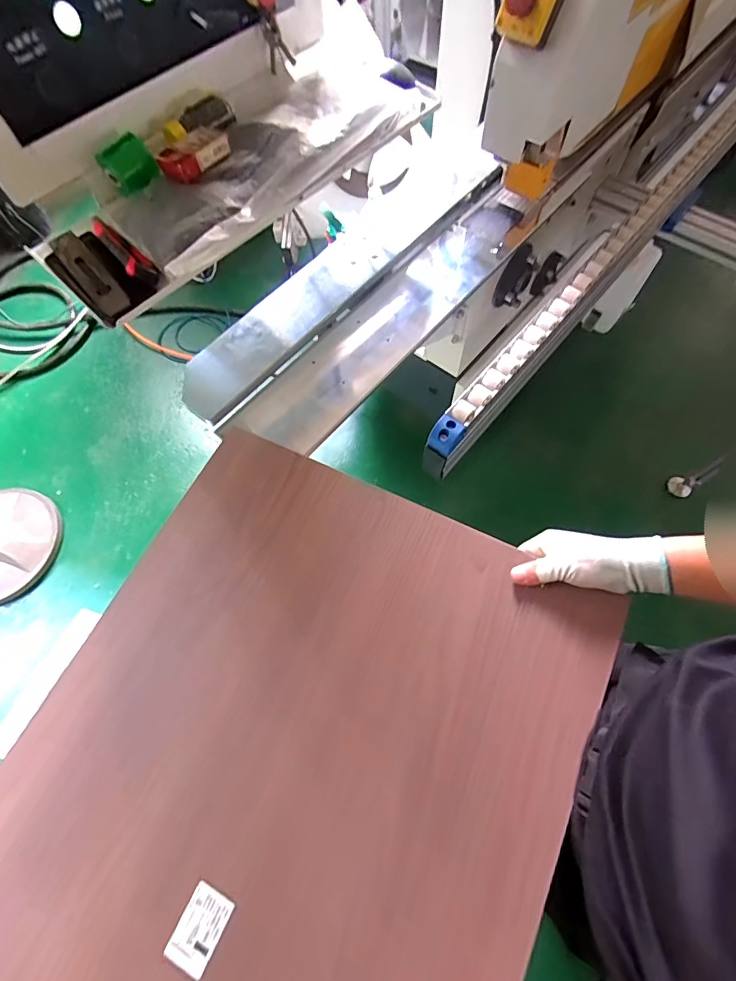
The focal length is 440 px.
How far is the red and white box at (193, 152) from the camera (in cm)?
61.1
